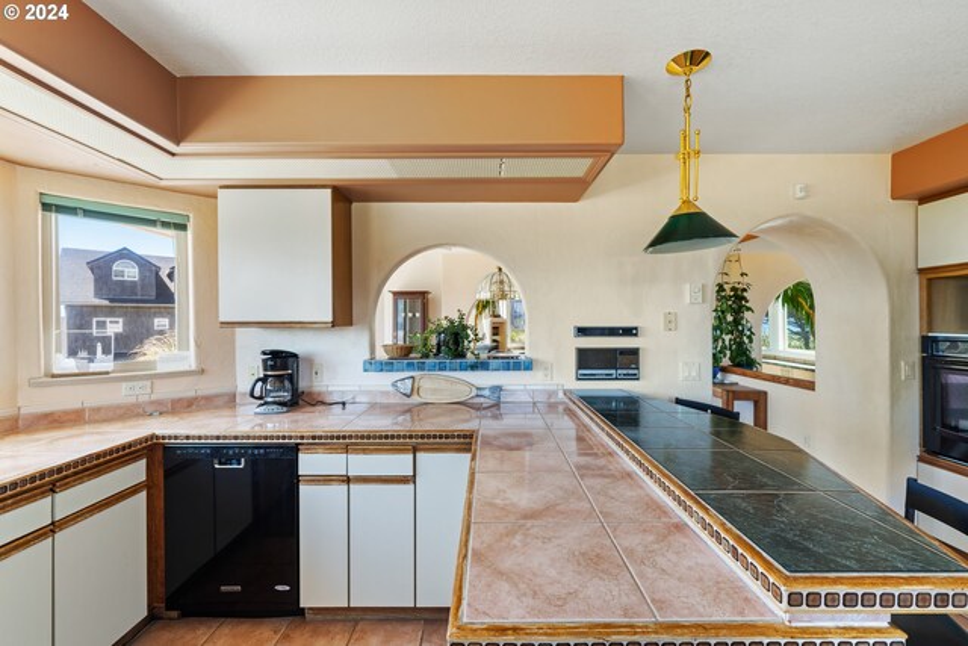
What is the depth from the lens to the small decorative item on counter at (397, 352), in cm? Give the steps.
Edges: (381, 347), (413, 347)
Physical size parallel to the image plane ≈ 20.7 cm
Size in the image = 413 - 381 = 32 px
Focal length ≈ 410 px
Distance from the camera = focal length · physical size / size in the image = 410 · 20.7 / 32 = 265.2 cm
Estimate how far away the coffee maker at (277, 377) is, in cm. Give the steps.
Edges: (274, 349), (274, 413)
Physical size parallel to the image plane ≈ 36.9 cm
Size in the image = 413 - 349 = 64 px
Distance from the camera = focal length · physical size / size in the image = 410 · 36.9 / 64 = 236.4 cm
